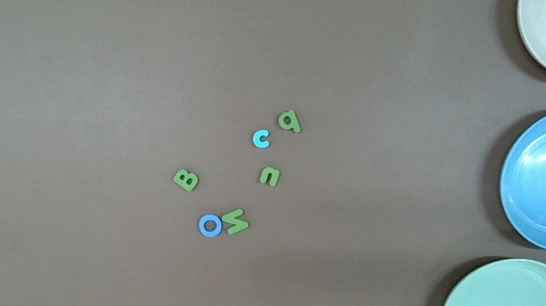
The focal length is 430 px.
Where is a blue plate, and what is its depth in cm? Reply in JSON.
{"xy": [531, 176], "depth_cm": 59.2}
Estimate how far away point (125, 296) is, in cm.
63.6
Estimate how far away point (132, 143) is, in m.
0.607
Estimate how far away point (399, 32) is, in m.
0.577
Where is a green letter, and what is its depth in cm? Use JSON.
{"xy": [231, 216], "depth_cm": 61.2}
